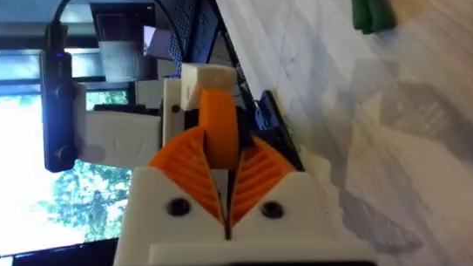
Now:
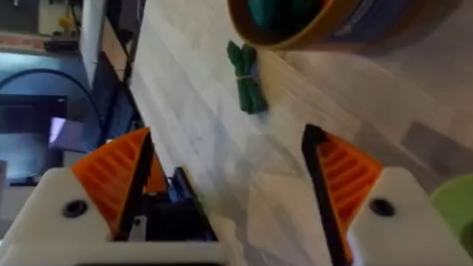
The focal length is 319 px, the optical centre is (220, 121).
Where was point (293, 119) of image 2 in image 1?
[436, 44]
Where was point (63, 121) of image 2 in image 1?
[153, 30]
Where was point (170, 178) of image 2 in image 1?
[257, 101]
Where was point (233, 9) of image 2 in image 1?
out of view
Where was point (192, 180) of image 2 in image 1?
[282, 108]
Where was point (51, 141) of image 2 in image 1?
[145, 49]
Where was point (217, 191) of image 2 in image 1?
[310, 124]
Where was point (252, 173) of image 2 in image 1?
[358, 110]
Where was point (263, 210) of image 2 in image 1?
[369, 157]
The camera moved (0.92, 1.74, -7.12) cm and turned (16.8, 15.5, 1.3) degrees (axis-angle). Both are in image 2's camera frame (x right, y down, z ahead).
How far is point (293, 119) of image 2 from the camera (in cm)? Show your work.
Match in image 1: (436, 44)
Lens distortion: small
Without the rotation = (436, 44) rotated by (-16.8, -15.5, -1.3) degrees = (323, 140)
Disparity in x = 323 − 293 = 30 px
Pixels from centre = 323 − 220 = 103 px
Depth = (focal length × move right − pixels from centre × move ahead) ÷ disparity = (319 × 0.92 − 103 × (-7.12)) ÷ 30 = (293.48 − (-733.36)) ÷ 30 = 1026.84 ÷ 30 = 34.2 cm
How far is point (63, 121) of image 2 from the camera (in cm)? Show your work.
Match in image 1: (153, 30)
Lens distortion: small
Without the rotation = (153, 30) rotated by (-16.8, -15.5, -1.3) degrees = (58, 125)
Disparity in x = 58 − 63 = -5 px, too small to triangulate
Depth ≈ 194.9 cm
